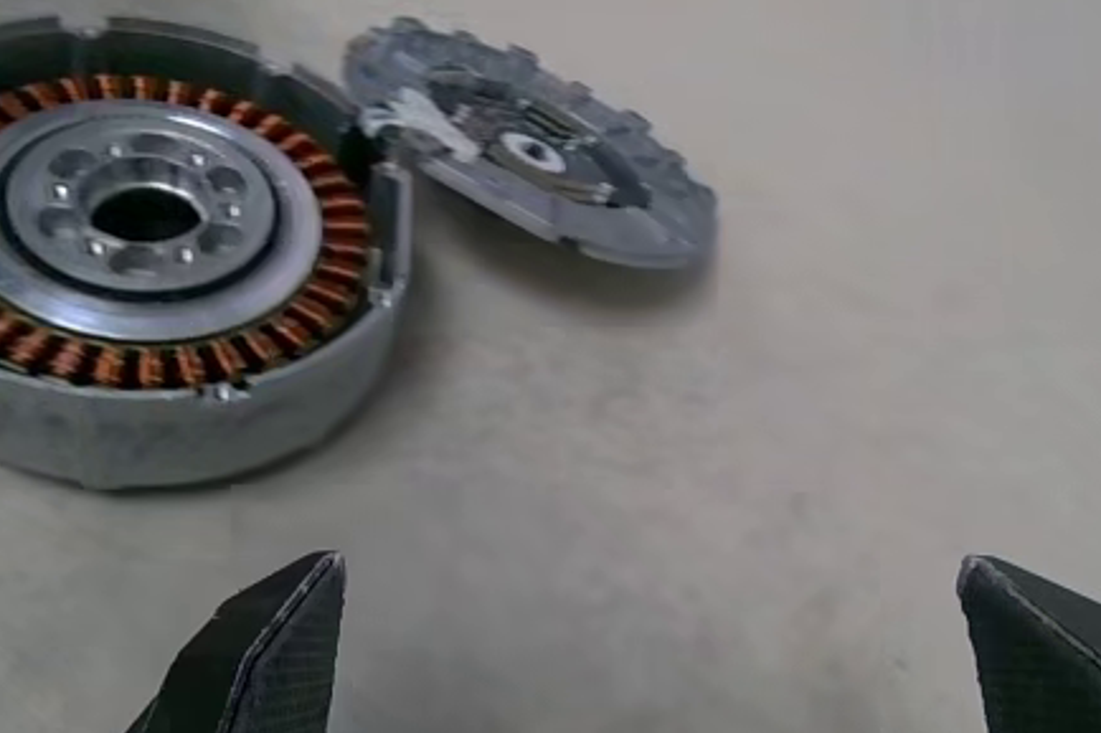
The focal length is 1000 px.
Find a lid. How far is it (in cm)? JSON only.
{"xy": [564, 163], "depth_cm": 21.0}
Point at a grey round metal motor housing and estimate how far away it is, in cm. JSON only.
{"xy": [84, 330], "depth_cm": 14.2}
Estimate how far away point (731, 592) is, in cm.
17.0
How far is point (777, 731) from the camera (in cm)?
15.6
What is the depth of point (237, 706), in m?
0.074
